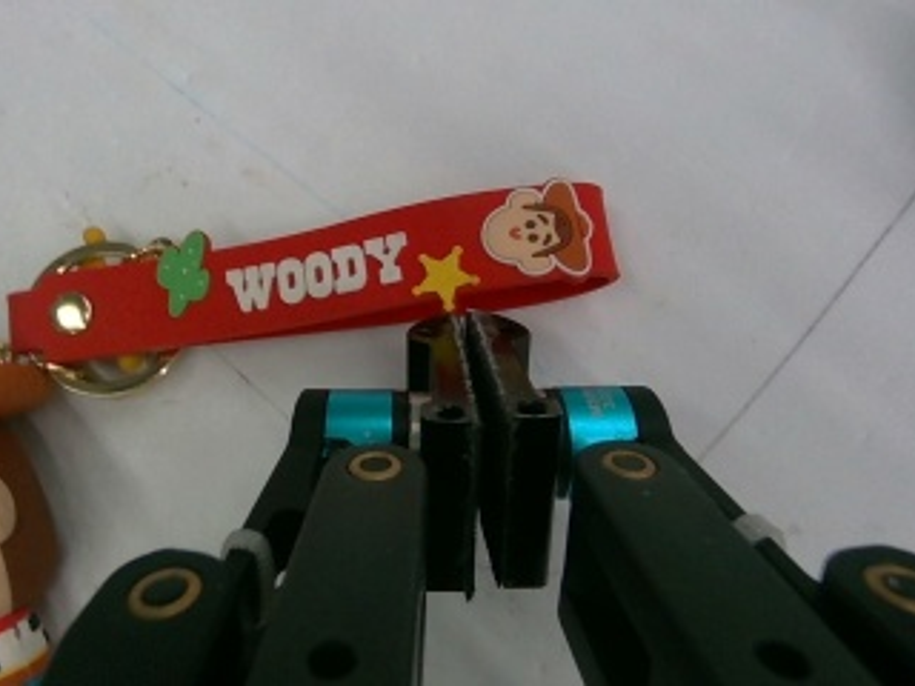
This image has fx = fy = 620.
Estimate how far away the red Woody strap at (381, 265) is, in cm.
10.9
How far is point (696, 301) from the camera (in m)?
0.107
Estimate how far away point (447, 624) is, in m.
0.104
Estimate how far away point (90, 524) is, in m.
0.118
